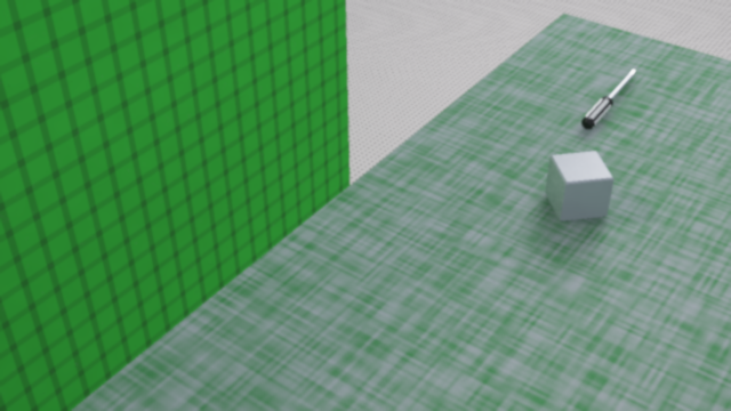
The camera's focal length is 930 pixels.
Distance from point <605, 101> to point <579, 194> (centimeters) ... 18.2
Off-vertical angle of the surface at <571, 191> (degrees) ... 0
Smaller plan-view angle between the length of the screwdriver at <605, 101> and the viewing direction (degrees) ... 35
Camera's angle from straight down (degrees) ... 52
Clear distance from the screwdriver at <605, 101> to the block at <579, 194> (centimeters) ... 9.3
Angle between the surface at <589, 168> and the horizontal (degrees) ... 0
